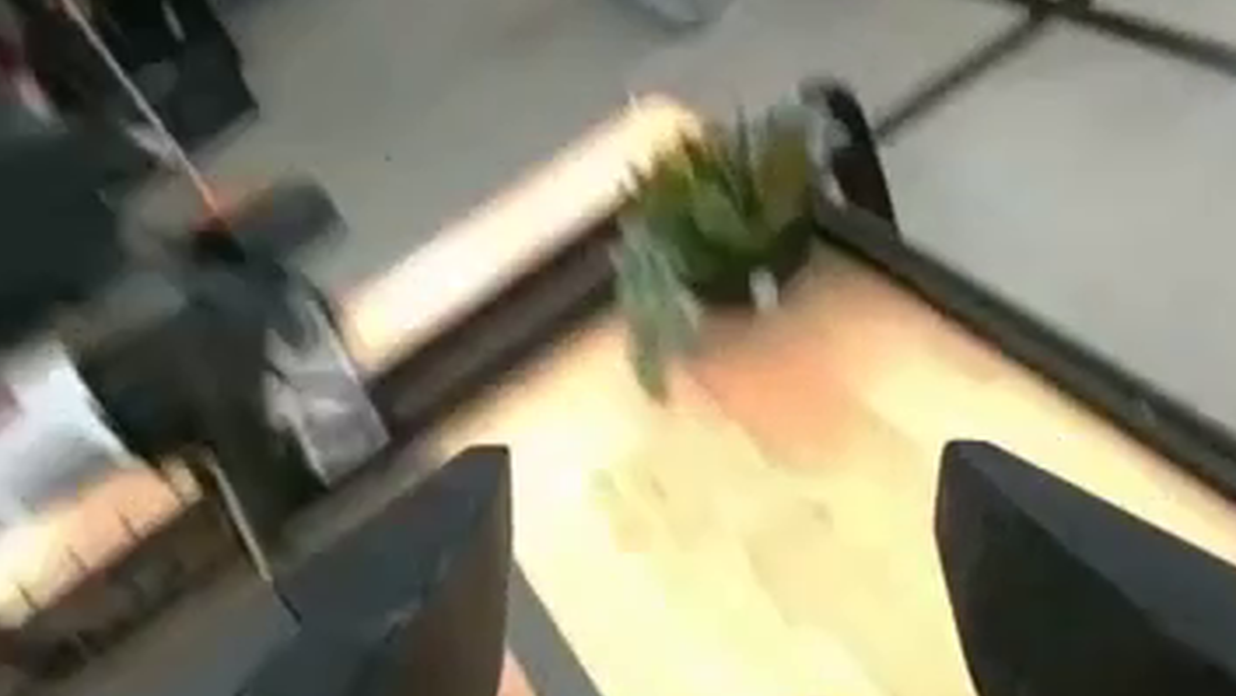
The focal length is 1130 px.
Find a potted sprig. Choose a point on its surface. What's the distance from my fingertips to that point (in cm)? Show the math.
Where the fingertips would meet: pixel (723, 485), depth ~ 10.9 cm
Potted sprig: pixel (716, 250), depth ~ 61.3 cm
Ahead = object depth - fingertip depth = 61.3 - 10.9 = 50.4 cm
Right of the fingertips ~ 4.5 cm
Down from the fingertips ~ -4.2 cm
Straight-line distance = sqrt(ahead**2 + right**2 + down**2) = sqrt(50.4**2 + 4.5**2 + (-4.2)**2) = 50.8 cm
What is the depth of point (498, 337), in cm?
71.3
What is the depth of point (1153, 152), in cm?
184.9
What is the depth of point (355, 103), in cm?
322.6
